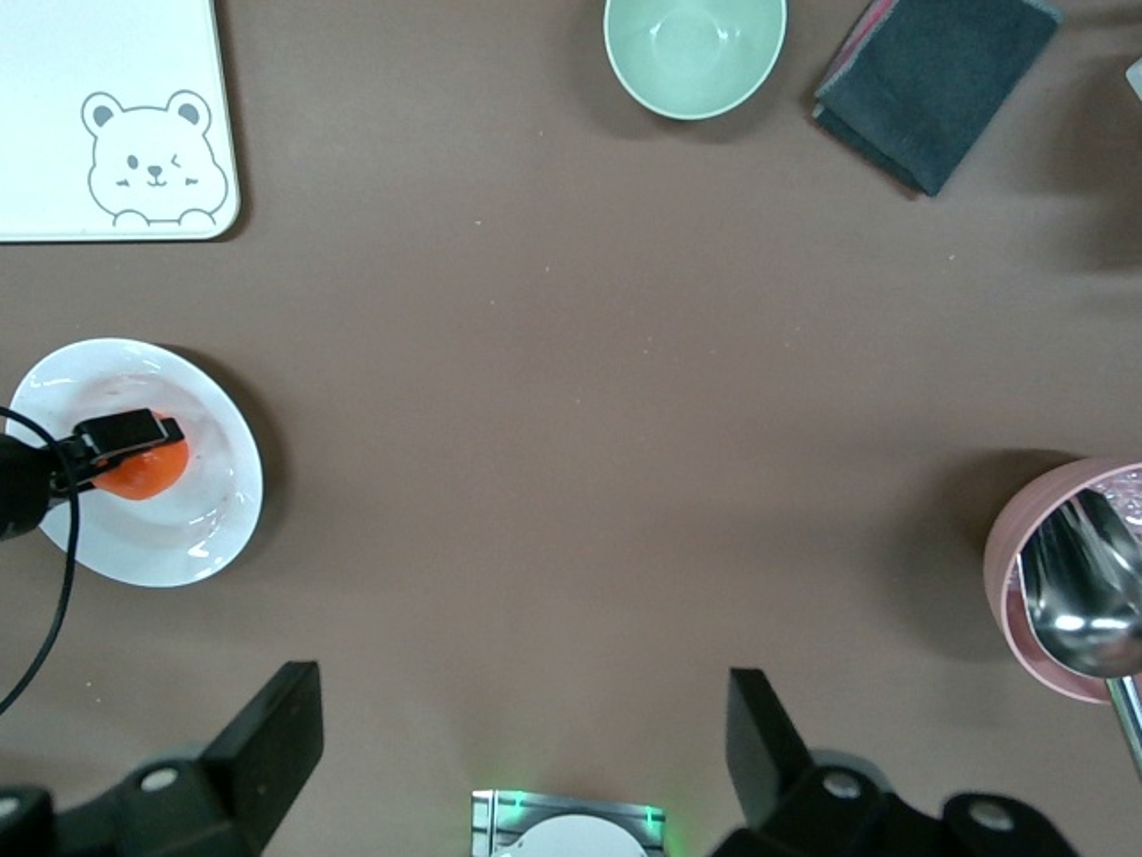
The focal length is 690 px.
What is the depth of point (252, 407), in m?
0.605
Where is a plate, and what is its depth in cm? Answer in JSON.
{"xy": [175, 536], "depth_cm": 63.0}
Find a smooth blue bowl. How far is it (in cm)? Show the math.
Location: (691, 58)
Endpoints: (611, 59), (775, 59)
Apparent size = 775 - 611 = 164 px
Physical size ≈ 11.3 cm
Distance from the camera = focal length * physical size / apparent size = 690 * 11.3 / 164 = 47.5 cm
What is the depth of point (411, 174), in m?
0.542
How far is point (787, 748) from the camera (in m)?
0.116
